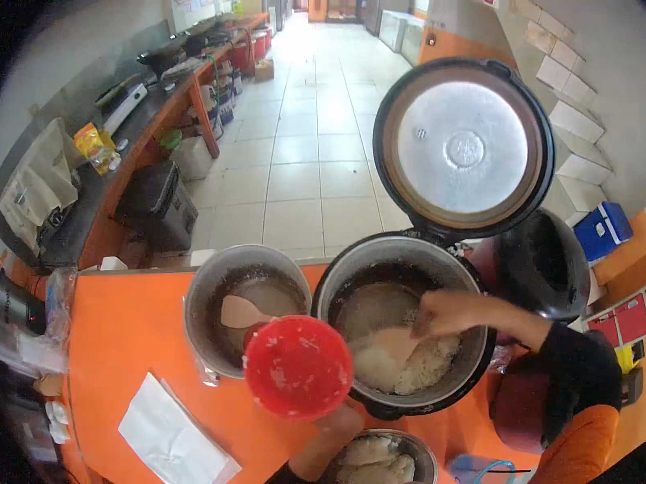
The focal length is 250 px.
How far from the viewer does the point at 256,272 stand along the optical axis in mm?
538

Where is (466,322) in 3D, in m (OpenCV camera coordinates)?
(0.170, 0.097, 0.250)

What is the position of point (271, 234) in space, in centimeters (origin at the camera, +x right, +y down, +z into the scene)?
(-35.0, -5.2, 167.4)

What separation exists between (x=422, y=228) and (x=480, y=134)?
17.0 cm

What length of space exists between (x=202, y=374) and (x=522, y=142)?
678 millimetres

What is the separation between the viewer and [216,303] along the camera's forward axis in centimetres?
47.0

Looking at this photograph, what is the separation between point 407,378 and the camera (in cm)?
29.8

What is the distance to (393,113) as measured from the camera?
0.290 meters

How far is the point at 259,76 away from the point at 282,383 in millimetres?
3574

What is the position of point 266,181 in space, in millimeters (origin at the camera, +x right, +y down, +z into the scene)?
(-455, -478, 1887)

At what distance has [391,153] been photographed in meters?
0.323

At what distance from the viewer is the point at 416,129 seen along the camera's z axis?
0.976ft

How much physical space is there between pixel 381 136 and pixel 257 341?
0.958ft

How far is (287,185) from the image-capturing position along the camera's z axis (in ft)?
6.126

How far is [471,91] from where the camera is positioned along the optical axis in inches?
9.08

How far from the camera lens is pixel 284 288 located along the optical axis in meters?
0.549

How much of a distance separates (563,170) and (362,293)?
6.002 feet
